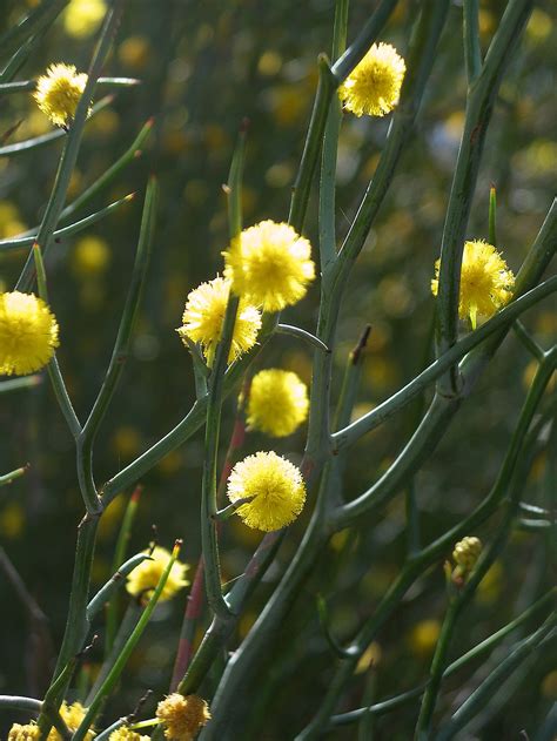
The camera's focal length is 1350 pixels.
[request] The length of the cluster of yellow flowers seen at (256, 285) is what? (in centimeters)
[reply] About 1.7 centimetres
[request] What size is the green stem seen at (118, 350) along its longest edge? (in centimeters)
[reply] About 3.8 centimetres
